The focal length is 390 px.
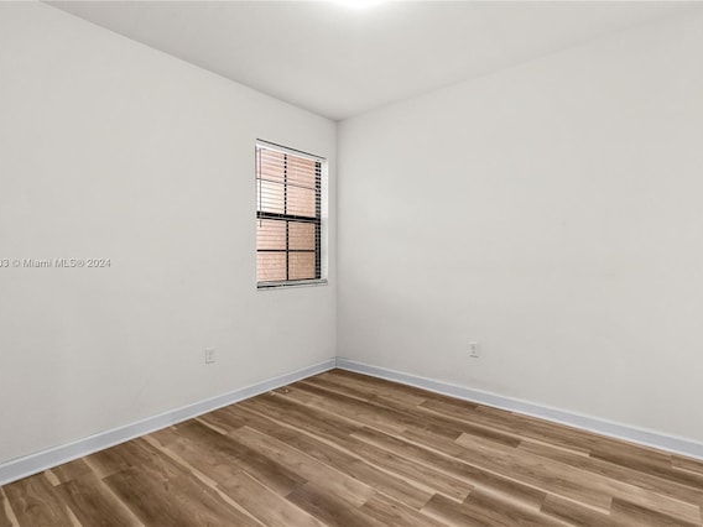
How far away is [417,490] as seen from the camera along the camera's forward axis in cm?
203

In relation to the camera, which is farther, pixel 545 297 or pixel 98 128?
pixel 545 297

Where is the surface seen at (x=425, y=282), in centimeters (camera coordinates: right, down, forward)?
(68, 18, 359)

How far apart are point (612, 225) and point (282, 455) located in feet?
8.59

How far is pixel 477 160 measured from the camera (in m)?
3.25

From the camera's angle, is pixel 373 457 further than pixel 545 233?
No

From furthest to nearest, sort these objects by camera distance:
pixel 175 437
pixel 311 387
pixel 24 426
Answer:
pixel 311 387 → pixel 175 437 → pixel 24 426

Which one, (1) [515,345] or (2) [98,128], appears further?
(1) [515,345]

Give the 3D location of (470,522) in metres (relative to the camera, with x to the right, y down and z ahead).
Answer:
(0.54, 1.18, 1.78)

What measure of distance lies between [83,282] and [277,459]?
63.7 inches

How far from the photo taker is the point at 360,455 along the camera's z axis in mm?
2384

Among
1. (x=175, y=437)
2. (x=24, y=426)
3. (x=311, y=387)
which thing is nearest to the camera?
(x=24, y=426)

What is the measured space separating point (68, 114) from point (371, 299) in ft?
9.29

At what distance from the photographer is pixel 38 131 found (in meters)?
2.22

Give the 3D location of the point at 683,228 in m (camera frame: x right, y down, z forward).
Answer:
(2.04, -0.22, 2.41)

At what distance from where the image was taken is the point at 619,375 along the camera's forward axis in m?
2.63

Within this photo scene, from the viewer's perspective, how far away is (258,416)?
296 centimetres

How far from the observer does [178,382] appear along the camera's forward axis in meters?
2.89

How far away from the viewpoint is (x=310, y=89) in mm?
3401

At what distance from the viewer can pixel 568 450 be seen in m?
2.43

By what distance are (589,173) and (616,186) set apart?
0.62 feet

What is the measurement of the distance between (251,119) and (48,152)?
156 cm

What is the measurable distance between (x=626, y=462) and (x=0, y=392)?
11.7 feet
